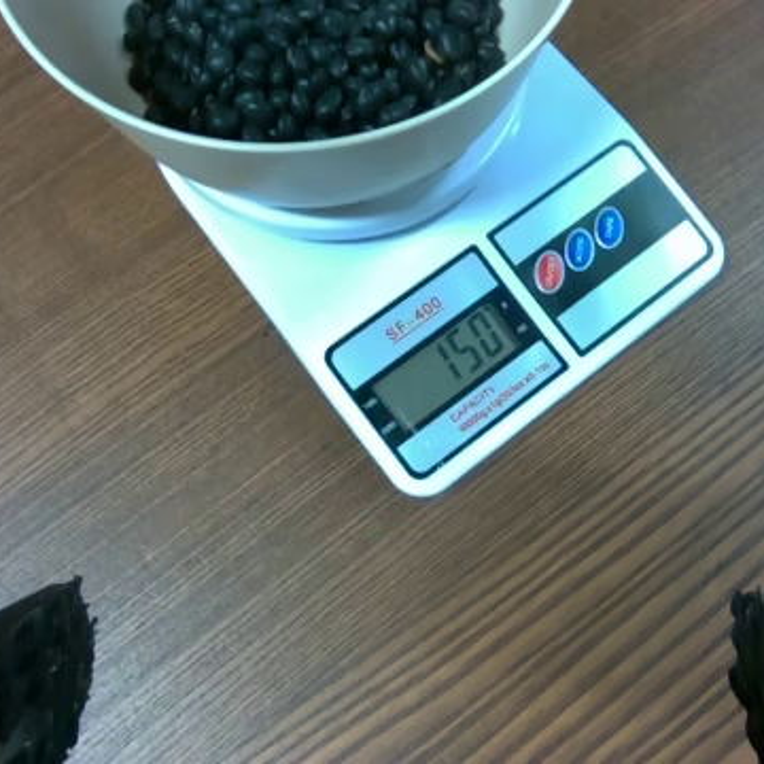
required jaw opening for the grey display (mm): 19
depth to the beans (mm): 217
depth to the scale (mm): 243
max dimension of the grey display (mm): 50
